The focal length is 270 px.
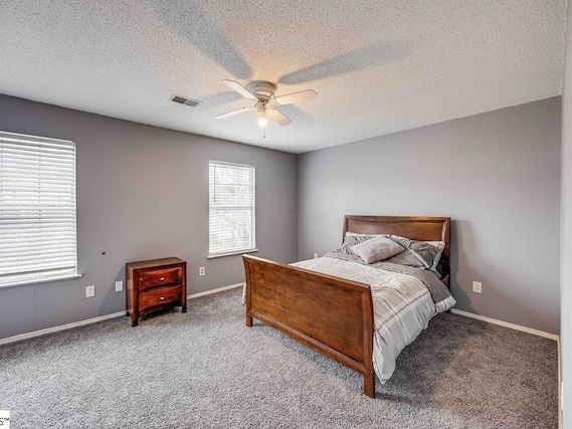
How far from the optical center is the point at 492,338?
2.83m

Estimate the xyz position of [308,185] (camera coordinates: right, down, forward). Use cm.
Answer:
(41, -57, 526)

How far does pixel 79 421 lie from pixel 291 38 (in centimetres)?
282

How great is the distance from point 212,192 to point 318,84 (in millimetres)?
2419

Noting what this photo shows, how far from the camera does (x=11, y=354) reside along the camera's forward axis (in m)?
2.33

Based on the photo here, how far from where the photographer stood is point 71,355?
92.8 inches

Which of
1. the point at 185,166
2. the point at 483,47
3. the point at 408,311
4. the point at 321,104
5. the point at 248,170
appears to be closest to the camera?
the point at 483,47

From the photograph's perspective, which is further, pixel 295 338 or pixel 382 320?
pixel 295 338

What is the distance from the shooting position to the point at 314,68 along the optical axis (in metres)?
2.15

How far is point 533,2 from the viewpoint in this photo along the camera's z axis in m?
1.52

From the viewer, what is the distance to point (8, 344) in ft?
8.17

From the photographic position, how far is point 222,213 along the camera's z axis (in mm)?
4320

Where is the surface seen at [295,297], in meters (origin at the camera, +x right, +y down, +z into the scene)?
(0.08, 0.77, 2.50)

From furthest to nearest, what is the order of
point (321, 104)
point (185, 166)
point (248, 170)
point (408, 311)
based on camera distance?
1. point (248, 170)
2. point (185, 166)
3. point (321, 104)
4. point (408, 311)

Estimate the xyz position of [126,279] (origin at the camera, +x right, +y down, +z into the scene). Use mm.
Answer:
(-2022, 821, 3274)

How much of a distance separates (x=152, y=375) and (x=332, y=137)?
3.72m

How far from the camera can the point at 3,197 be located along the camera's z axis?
2.50 m

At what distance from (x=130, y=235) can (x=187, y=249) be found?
81cm

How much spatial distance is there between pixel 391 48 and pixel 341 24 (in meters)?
0.47

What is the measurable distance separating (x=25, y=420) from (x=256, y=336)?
5.85 ft

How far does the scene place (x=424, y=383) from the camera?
6.89ft

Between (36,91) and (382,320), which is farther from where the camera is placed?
(36,91)

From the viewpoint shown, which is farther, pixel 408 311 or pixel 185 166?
pixel 185 166
